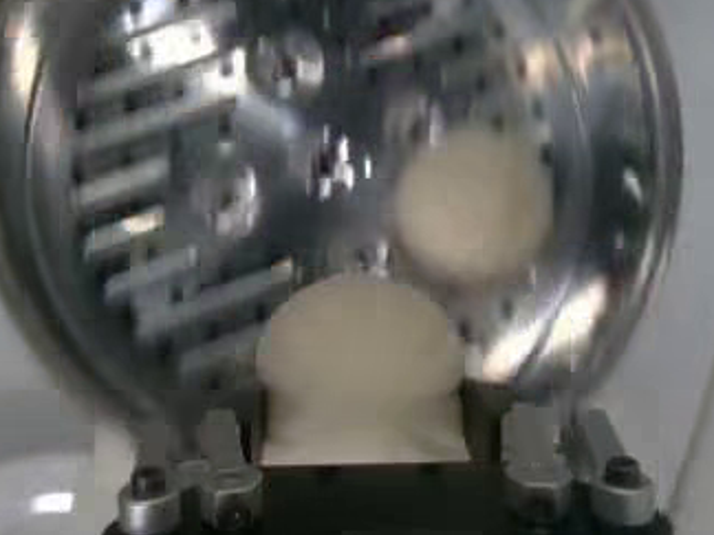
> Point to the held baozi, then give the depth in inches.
362,368, 9.1 inches
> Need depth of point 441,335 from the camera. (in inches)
Approximately 9.3 inches
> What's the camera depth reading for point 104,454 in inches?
Approximately 11.4 inches
